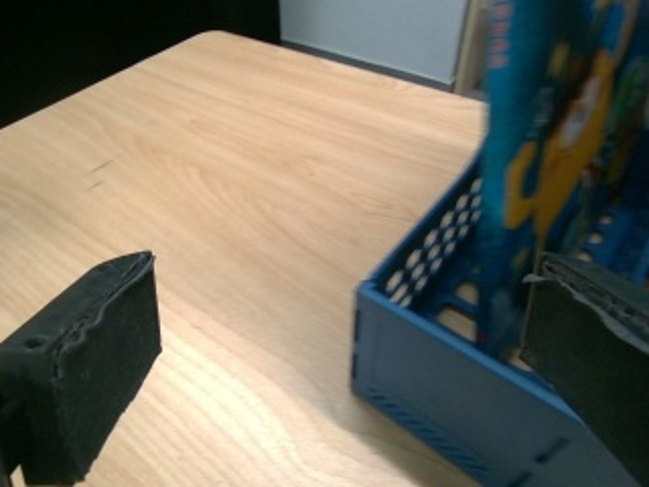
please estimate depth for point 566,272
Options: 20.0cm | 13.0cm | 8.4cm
8.4cm
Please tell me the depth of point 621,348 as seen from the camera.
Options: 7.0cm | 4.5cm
7.0cm
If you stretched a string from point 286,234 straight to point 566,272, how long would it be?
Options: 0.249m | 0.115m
0.249m
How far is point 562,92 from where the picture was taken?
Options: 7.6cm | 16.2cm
16.2cm
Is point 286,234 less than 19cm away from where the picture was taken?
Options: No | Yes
No
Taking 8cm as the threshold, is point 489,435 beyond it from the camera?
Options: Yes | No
Yes
